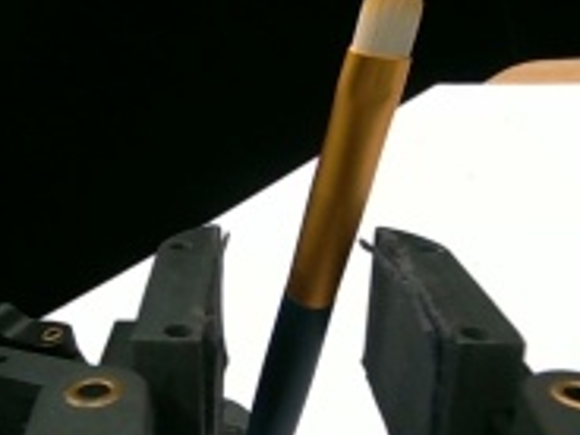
> The makeup brush at x=345, y=149: less than 5.5 cm from camera?
No.
> Which is farther from the spot the photo was taken from, pixel x=215, y=124 or pixel x=565, y=351?
Pixel x=215, y=124.
> Is the gap between the camera and pixel x=543, y=146 smaller than 70 cm?
Yes.
> Next, the distance between pixel x=244, y=115 and pixel x=543, y=146.
87.1 cm.
> From the camera's viewpoint, is pixel x=244, y=115 closer in than pixel x=471, y=92?
No.
> What distance is pixel x=275, y=86 from the camera at?
129.6 cm.
